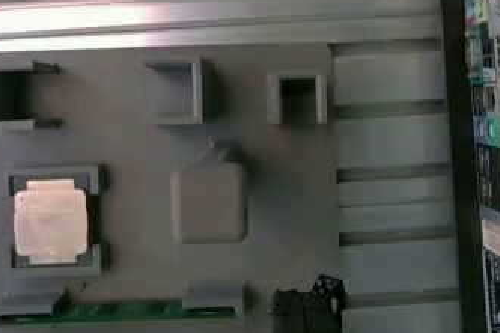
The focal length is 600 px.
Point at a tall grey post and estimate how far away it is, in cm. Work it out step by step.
Position in the image: (210, 199)
Endpoints: (209, 161), (209, 243)
Size in the image = 243 - 161 = 82 px
True size ≈ 3.1 cm
Depth = focal length × true size / size in the image = 600 × 3.1 / 82 = 22.7 cm
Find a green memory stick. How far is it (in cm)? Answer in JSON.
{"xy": [119, 312], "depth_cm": 34.9}
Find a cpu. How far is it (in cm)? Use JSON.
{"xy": [51, 219], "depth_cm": 35.1}
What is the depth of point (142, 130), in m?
0.369
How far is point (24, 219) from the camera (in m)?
0.351
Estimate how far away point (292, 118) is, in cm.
36.1
